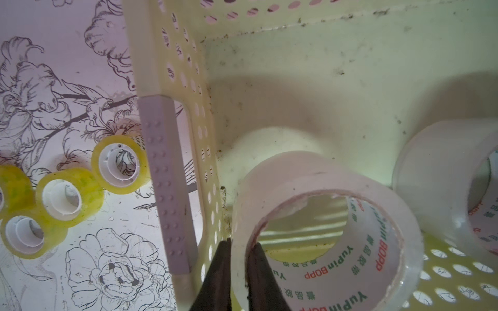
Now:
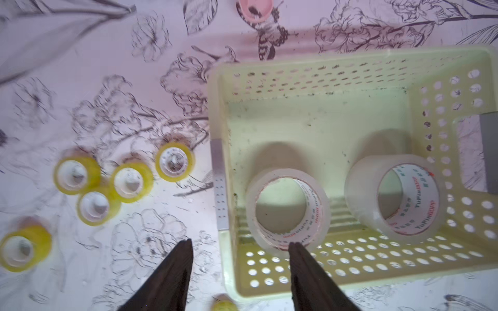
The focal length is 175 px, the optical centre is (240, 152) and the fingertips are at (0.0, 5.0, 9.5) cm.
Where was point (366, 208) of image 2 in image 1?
[438, 210]
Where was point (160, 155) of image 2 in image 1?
[98, 157]
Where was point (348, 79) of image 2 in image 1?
out of view
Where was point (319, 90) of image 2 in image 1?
[363, 6]
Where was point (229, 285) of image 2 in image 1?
out of view
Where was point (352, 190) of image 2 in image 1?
[409, 178]
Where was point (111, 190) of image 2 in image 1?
[41, 211]
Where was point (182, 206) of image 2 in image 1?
[149, 222]
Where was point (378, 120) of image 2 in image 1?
[465, 57]
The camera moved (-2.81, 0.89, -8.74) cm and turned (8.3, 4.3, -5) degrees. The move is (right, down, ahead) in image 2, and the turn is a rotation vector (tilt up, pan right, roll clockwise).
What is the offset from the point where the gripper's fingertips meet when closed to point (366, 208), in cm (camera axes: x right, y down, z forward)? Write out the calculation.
In image 1: (438, 210)
Lens distortion: small
Corrected for the turn = (438, 210) rotated by (-8.3, -4.3, 5) degrees = (415, 251)
Disparity in x = 415 - 366 = 49 px
Pixels from centre = 415 - 240 = 175 px
Depth = (focal length × move right - pixels from centre × move ahead) / disparity = (175 × (-2.81) - 175 × (-8.74)) / 49 = (-491.75 - (-1529.5)) / 49 = 1037.75 / 49 = 21.2 cm
Right of the camera ≈ 15.3 cm
Down from the camera ≈ 6.4 cm
From the fingertips = (right, down, depth) - fingertips = (15.3, 6.4, 21.2) - (0.0, 5.0, 9.5) = (15.3, 1.4, 11.7) cm
Between the fingers? no
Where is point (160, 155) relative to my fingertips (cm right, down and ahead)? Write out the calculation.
In image 1: (98, 157)
Lens distortion: small
Corrected for the turn = (98, 157) rotated by (-8.3, -4.3, 5) degrees = (72, 170)
Disparity in x = 72 - 160 = -88 px
Pixels from centre = 72 - 240 = -168 px
Depth = (focal length × move right - pixels from centre × move ahead) / disparity = (175 × (-2.81) - (-168) × (-8.74)) / (-88) = (-491.75 - 1468.32) / (-88) = -1960.07 / (-88) = 22.3 cm
Right of the camera = (x - centre x) × depth / focal length = (160 - 240) × 22.3 / 175 = -10.2 cm
Down from the camera = (y - centre y) × depth / focal length = (155 - 152) × 22.3 / 175 = 0.4 cm
From the fingertips = (right, down, depth) - fingertips = (-10.2, 0.4, 22.3) - (0.0, 5.0, 9.5) = (-10.2, -4.6, 12.8) cm
Between the fingers? no
